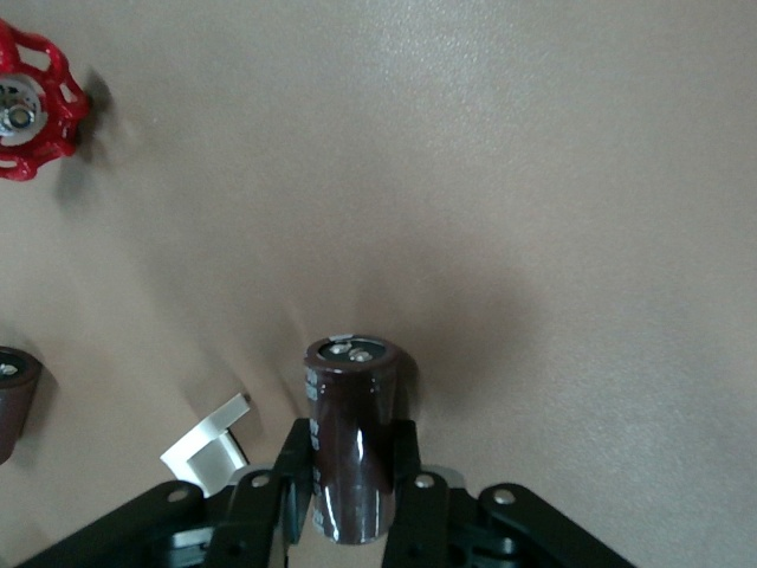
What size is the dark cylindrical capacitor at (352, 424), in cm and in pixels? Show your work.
Real size ≈ 6.4 cm
Opposite edges: (352, 335), (352, 543)
Size in pixels = 543 - 335 = 208 px
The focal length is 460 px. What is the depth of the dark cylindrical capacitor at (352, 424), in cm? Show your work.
Depth = focal length × real size / size in pixels = 460 × 6.4 / 208 = 14.2 cm
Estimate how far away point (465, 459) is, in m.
0.16
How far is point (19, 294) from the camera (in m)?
0.19
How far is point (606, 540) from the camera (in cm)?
15.3
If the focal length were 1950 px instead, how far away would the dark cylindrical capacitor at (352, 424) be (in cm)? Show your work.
Depth = focal length × real size / size in pixels = 1950 × 6.4 / 208 = 60.0 cm
